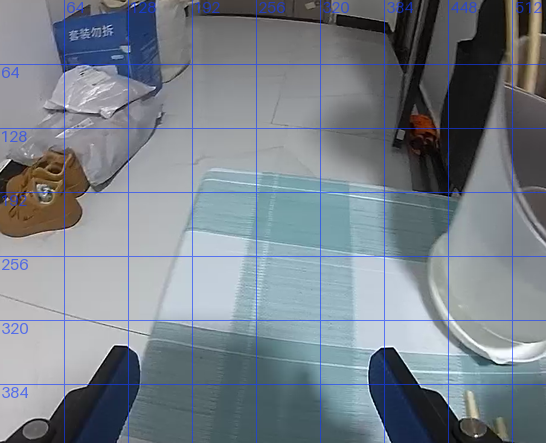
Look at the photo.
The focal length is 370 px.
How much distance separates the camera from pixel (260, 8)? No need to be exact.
85 inches
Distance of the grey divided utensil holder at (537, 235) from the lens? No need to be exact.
5 inches
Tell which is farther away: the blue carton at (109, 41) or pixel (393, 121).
pixel (393, 121)
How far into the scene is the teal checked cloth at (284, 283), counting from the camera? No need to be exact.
9 inches
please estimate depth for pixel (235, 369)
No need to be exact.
7 inches
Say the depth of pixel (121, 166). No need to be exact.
39 inches
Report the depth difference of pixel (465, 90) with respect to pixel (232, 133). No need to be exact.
-24 inches
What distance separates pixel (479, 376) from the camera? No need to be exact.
8 inches
